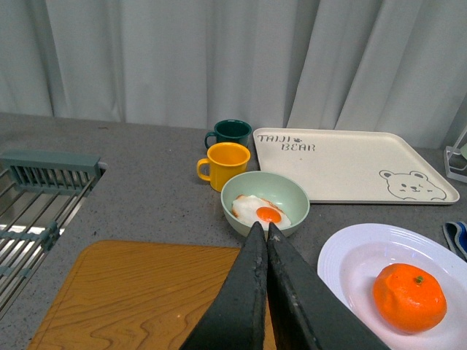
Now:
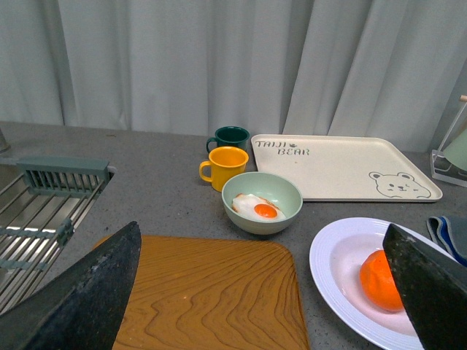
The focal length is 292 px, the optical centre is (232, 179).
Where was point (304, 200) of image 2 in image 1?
[311, 203]
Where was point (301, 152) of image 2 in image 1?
[307, 148]
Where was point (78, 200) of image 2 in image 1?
[67, 197]
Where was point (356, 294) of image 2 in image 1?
[369, 311]
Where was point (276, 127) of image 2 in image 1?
[280, 120]
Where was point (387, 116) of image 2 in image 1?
[399, 109]
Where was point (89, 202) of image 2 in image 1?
[79, 200]
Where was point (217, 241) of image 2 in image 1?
[216, 249]
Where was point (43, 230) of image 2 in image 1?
[29, 230]
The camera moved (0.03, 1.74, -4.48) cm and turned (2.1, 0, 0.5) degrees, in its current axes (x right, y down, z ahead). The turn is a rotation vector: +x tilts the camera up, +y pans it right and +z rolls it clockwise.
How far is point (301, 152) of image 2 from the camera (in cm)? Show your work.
In image 1: (307, 148)
Lens distortion: small
Without the rotation = (307, 148) rotated by (-2.1, 0, -0.5) degrees = (307, 158)
Shift in x = 307 - 301 = 6 px, too small to triangulate
Estimated depth ~ 71.4 cm
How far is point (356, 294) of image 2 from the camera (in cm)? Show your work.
In image 1: (369, 311)
Lens distortion: small
Without the rotation = (369, 311) rotated by (-2.1, 0, -0.5) degrees = (373, 323)
Shift in y = 323 - 294 = 29 px
Pixels from centre = 323 - 179 = 144 px
Depth = (focal length * move down - pixels from centre * move ahead) / shift = (292 * 1.74 - 144 * (-4.48)) / 29 = (508.08 - (-645.12)) / 29 = 1153.2 / 29 = 39.8 cm
